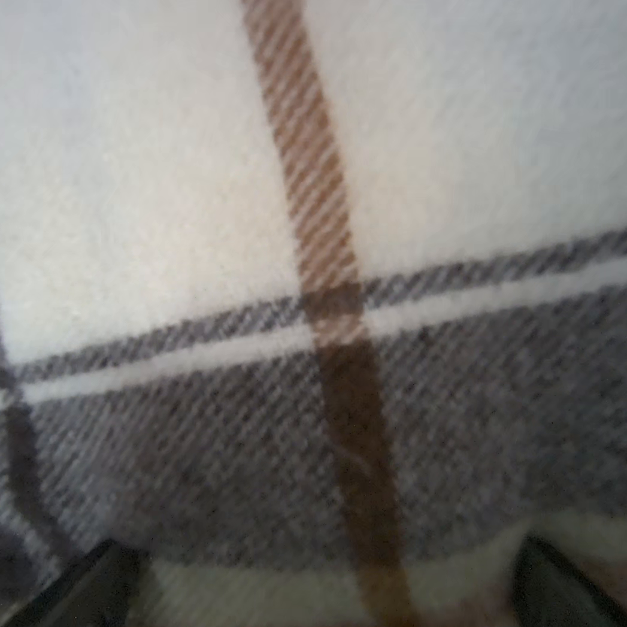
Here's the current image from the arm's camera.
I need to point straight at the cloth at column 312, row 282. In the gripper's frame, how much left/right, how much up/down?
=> 3 mm to the left, 61 mm up
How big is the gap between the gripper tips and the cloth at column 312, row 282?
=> approximately 62 mm
